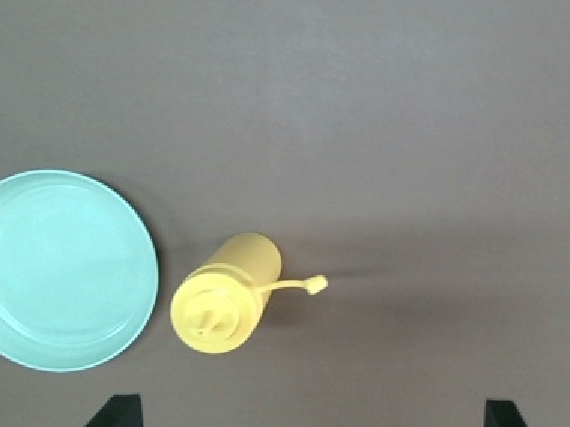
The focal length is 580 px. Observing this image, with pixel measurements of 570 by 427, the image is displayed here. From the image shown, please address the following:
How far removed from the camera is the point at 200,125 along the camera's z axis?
1.890 feet

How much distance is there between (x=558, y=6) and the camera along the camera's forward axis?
0.522m

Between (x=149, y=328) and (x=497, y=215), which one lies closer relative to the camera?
(x=497, y=215)

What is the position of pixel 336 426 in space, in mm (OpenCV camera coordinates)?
(54, 220, 603)

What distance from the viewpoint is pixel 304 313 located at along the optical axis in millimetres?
590

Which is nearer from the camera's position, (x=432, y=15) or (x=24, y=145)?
(x=432, y=15)

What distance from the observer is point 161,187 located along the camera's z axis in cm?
58.9

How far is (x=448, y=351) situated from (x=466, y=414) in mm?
71

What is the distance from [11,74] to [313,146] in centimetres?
29.9

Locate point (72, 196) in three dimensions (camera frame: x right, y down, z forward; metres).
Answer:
(-0.203, -0.017, 0.590)

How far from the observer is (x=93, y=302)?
0.606m

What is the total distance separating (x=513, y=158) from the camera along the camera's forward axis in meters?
0.546

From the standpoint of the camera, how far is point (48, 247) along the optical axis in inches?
23.69

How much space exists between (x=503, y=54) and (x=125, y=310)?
1.463ft

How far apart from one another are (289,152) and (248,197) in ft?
0.196

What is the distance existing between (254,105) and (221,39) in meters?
0.070

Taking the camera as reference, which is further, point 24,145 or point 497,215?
point 24,145

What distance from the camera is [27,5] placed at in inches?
22.80

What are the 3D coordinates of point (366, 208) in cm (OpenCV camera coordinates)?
(8.0, -0.5, 56.8)

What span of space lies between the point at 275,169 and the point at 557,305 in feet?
1.030

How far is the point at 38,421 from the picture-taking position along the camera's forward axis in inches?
25.09
